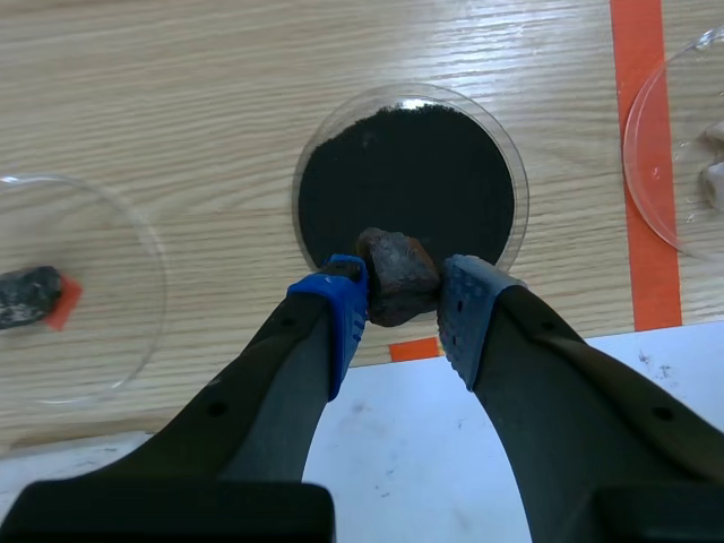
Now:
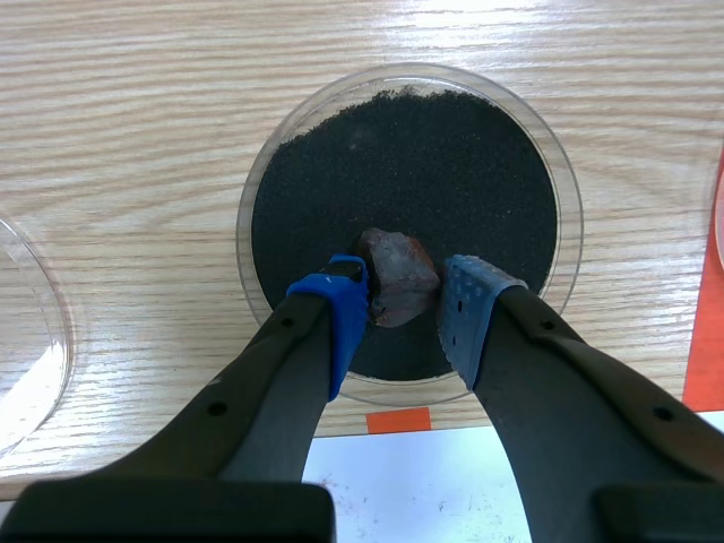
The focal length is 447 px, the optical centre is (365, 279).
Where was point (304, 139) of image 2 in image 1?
[333, 143]
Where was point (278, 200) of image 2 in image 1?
[317, 183]
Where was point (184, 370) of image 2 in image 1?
[250, 315]
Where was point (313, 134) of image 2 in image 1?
[339, 139]
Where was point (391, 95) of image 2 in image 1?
[391, 110]
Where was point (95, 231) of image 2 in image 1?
[190, 214]
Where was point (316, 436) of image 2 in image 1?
[350, 364]
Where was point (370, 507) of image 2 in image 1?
[397, 427]
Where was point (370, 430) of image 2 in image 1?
[393, 358]
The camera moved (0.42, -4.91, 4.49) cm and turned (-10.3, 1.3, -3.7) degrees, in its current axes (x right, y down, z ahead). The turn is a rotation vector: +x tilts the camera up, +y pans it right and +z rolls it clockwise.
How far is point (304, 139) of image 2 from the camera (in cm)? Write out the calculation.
Match in image 1: (333, 143)
Lens distortion: small
With the camera's turn undone = (333, 143) rotated by (10.3, -1.3, 3.7) degrees = (332, 46)
Disparity in y = 46 - 139 = -93 px
Pixels from centre = 46 - 279 = -233 px
Depth = (focal length * move down - pixels from centre * move ahead) / disparity = (447 * (-4.91) - (-233) * 4.49) / (-93) = (-2194.77 - (-1046.17)) / (-93) = -1148.6 / (-93) = 12.4 cm
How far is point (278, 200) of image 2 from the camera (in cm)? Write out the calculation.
Match in image 1: (317, 183)
Lens distortion: small
With the camera's turn undone = (317, 183) rotated by (10.3, -1.3, 3.7) degrees = (313, 91)
Disparity in y = 91 - 200 = -109 px
Pixels from centre = 91 - 279 = -188 px
Depth = (focal length * move down - pixels from centre * move ahead) / disparity = (447 * (-4.91) - (-188) * 4.49) / (-109) = (-2194.77 - (-844.12)) / (-109) = -1350.65 / (-109) = 12.4 cm
